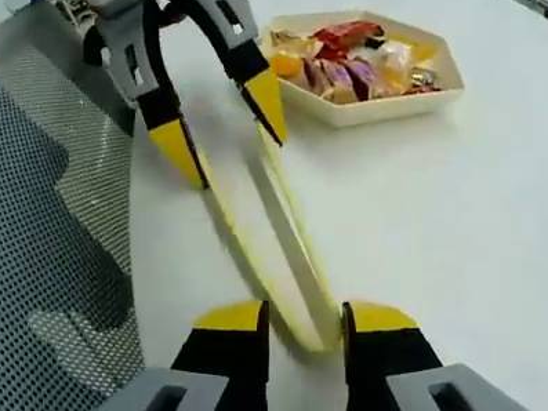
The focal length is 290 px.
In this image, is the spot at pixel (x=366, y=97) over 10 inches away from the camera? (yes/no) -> no
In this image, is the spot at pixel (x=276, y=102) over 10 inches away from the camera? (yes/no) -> no
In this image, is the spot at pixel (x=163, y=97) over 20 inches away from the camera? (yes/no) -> no
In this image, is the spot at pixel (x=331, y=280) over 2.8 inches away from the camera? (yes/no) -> yes
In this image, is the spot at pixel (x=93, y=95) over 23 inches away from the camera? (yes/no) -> no
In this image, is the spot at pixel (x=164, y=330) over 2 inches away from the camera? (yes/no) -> yes
